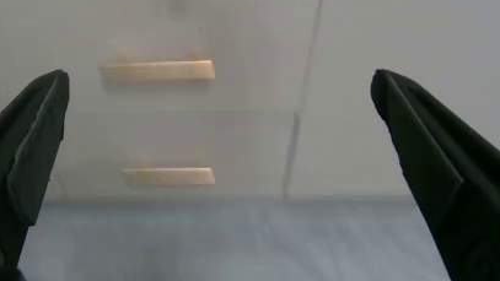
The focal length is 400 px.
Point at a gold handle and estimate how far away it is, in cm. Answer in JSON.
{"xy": [197, 70], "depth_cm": 50.0}
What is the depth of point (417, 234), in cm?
74.6
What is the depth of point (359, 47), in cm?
48.1
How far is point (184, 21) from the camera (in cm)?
46.0
